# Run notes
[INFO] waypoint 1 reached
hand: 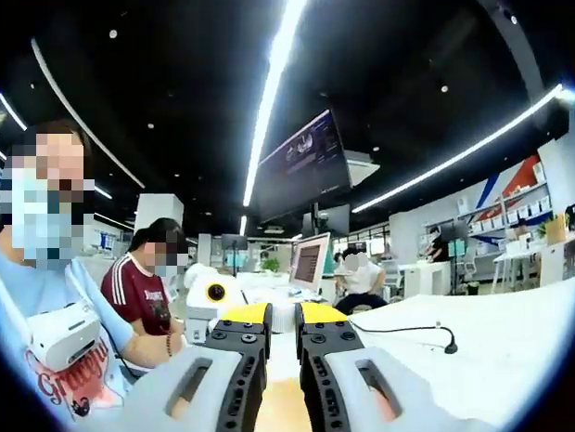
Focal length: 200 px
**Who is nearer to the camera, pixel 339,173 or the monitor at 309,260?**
pixel 339,173

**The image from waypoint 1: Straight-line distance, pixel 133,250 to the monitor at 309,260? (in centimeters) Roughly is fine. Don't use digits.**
seventy-nine centimetres

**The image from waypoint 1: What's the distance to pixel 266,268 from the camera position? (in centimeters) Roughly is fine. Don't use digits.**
three hundred thirty-three centimetres

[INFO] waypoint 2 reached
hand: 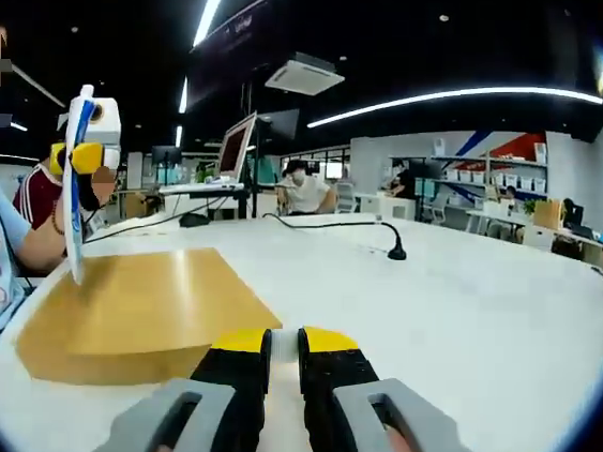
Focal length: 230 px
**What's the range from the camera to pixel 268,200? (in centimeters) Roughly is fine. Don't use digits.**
two hundred twenty-one centimetres

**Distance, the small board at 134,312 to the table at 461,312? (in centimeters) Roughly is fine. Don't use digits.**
thirty-two centimetres

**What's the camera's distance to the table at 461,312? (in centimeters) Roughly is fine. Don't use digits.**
twenty centimetres

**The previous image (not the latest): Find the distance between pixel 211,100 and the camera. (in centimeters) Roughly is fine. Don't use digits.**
two hundred centimetres

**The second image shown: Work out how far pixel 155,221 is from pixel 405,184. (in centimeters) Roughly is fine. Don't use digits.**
four hundred thirteen centimetres

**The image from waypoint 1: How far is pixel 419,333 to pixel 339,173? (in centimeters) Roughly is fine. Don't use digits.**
sixty-one centimetres

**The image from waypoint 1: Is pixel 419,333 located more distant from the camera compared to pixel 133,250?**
no

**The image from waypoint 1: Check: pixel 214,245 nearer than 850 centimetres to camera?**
yes

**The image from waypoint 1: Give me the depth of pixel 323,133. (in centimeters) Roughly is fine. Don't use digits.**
seventy-four centimetres

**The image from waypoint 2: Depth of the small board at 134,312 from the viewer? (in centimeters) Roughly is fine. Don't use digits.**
thirteen centimetres

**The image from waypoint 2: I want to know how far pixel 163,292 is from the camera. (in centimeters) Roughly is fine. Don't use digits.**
seventeen centimetres

